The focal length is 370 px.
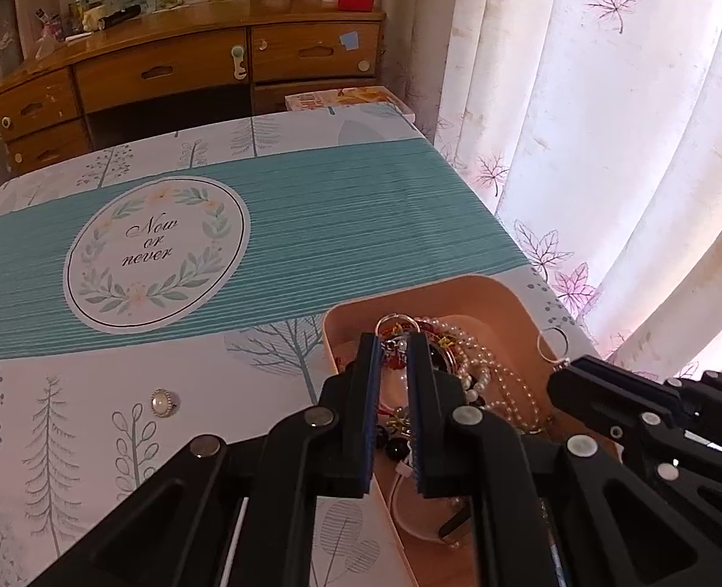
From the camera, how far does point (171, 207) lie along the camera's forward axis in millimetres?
341

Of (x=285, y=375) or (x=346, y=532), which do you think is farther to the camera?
(x=285, y=375)

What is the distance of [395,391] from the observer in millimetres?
230

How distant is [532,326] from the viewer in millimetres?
220

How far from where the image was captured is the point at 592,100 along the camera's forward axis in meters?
0.307

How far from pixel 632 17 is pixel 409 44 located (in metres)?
0.679

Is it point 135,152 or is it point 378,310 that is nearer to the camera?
point 378,310

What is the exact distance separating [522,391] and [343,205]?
0.231 metres

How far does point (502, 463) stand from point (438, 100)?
809 millimetres

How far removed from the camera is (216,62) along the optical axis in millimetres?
737

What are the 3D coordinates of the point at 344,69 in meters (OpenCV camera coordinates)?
(-0.052, -0.568, 0.832)

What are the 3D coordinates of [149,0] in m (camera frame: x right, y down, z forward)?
(-0.817, -1.005, 0.875)

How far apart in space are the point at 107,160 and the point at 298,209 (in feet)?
1.006

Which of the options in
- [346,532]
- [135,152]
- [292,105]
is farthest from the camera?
[292,105]

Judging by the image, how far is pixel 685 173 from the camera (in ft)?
0.709

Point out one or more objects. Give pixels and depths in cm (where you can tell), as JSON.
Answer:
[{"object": "thin ring", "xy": [390, 326]}, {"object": "patterned tablecloth", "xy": [284, 236], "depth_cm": 32.3}]

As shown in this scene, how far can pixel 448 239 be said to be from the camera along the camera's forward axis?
329 millimetres

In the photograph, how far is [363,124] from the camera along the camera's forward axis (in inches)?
18.09
